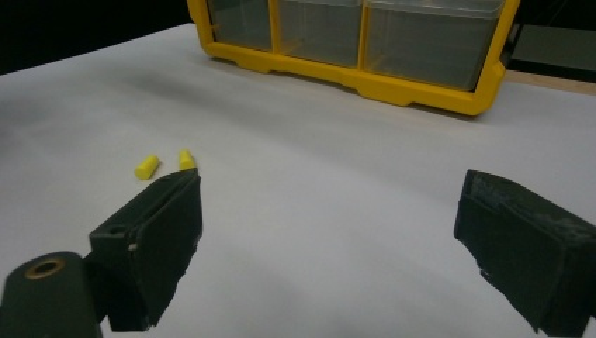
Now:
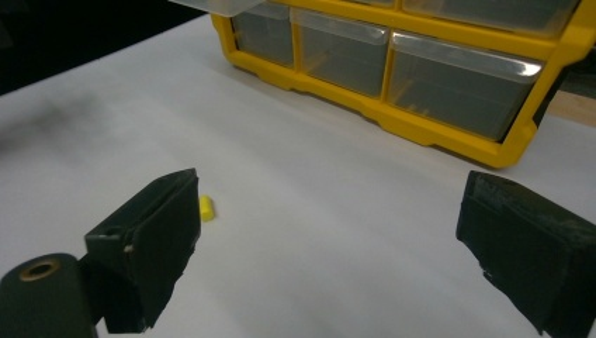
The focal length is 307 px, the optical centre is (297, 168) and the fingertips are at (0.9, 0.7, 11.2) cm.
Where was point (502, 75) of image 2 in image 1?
[469, 14]
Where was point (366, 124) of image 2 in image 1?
[345, 95]
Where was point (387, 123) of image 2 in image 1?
[366, 88]
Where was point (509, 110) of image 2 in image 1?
[478, 55]
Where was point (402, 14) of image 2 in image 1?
out of view
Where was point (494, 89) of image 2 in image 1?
[463, 34]
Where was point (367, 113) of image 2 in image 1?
[346, 82]
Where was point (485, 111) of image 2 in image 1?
[457, 60]
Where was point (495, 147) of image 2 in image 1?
[469, 95]
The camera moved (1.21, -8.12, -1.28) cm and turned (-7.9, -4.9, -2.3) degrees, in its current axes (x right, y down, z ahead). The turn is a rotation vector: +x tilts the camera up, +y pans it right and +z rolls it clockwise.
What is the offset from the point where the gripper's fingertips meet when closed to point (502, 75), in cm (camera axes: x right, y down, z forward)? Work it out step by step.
In image 1: (469, 14)
Lens distortion: small
Corrected for the turn = (469, 14) rotated by (7.9, 4.9, 2.3) degrees = (531, -46)
Shift in y = -46 - 75 = -121 px
Pixels from centre = -46 - 168 = -214 px
Depth = (focal length · move down - pixels from centre · move ahead) / shift = (307 · (-8.12) - (-214) · (-1.28)) / (-121) = (-2492.84 - 273.92) / (-121) = -2766.76 / (-121) = 22.9 cm
Right of the camera ≈ 15.5 cm
Down from the camera ≈ -7.0 cm
From the fingertips = (right, down, depth) - fingertips = (15.5, -7.0, 22.9) - (0.9, 0.7, 11.2) = (14.6, -7.7, 11.7) cm
Is that point where the fingertips would close? no
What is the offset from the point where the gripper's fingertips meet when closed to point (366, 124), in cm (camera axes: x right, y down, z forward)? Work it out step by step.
In image 1: (345, 95)
Lens distortion: small
Corrected for the turn = (345, 95) rotated by (7.9, 4.9, 2.3) degrees = (379, 49)
Shift in y = 49 - 124 = -75 px
Pixels from centre = 49 - 168 = -119 px
Depth = (focal length · move down - pixels from centre · move ahead) / shift = (307 · (-8.12) - (-119) · (-1.28)) / (-75) = (-2492.84 - 152.32) / (-75) = -2645.16 / (-75) = 35.3 cm
Right of the camera = (x - centre x) · depth / focal length = (366 - 297) · 35.3 / 307 = 7.9 cm
Down from the camera = (y - centre y) · depth / focal length = (124 - 168) · 35.3 / 307 = -5.1 cm
From the fingertips = (right, down, depth) - fingertips = (7.9, -5.1, 35.3) - (0.9, 0.7, 11.2) = (7.0, -5.8, 24.1) cm
Is that point where the fingertips would close? no
